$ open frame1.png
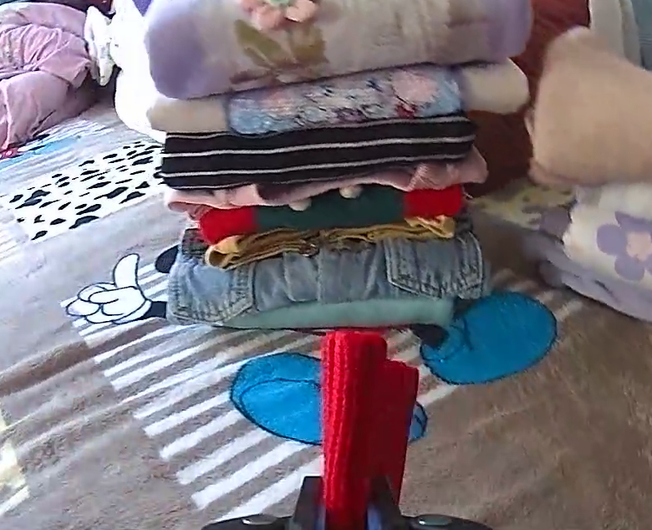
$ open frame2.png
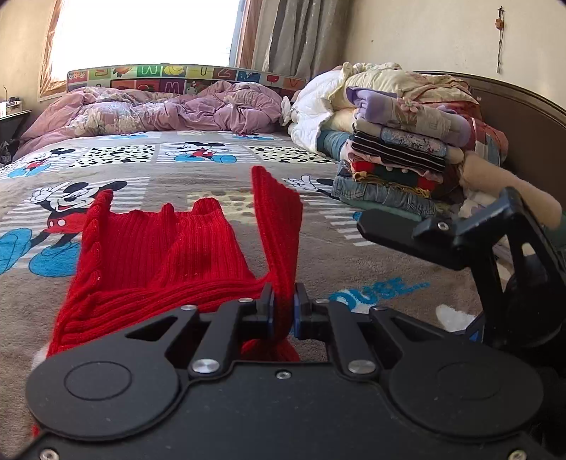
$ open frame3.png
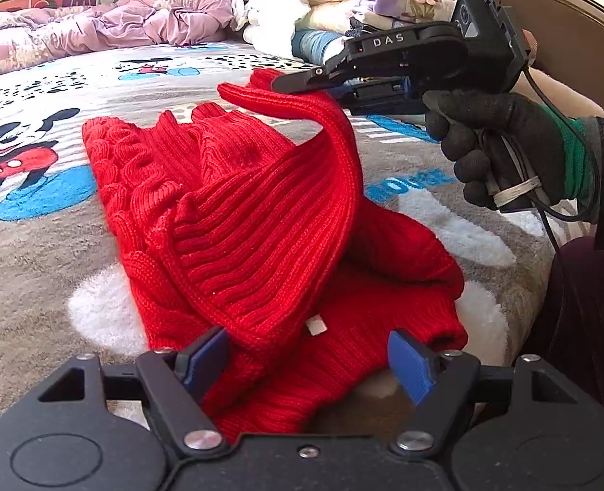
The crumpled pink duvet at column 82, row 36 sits 99.6 centimetres from the camera.
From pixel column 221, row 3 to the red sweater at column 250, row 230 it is 149.8 centimetres.
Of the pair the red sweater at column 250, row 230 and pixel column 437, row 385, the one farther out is the red sweater at column 250, row 230.
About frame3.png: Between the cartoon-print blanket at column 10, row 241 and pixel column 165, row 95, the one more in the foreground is the cartoon-print blanket at column 10, row 241.
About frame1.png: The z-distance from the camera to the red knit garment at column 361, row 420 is 12.8 centimetres.
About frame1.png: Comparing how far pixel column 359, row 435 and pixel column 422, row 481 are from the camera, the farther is pixel column 422, row 481.
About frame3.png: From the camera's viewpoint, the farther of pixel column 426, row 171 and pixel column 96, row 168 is pixel column 426, row 171.
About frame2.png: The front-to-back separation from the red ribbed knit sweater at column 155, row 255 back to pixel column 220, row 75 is 126.8 centimetres.
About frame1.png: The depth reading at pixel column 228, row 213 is 40.8 centimetres.
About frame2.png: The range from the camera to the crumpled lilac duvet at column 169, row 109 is 122.9 centimetres.
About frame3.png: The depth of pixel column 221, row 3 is 124.3 centimetres.
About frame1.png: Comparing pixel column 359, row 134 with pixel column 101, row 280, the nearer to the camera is pixel column 359, row 134.
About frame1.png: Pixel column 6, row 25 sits 127.9 centimetres from the camera.
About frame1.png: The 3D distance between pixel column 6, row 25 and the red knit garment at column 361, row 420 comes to 151.9 centimetres.
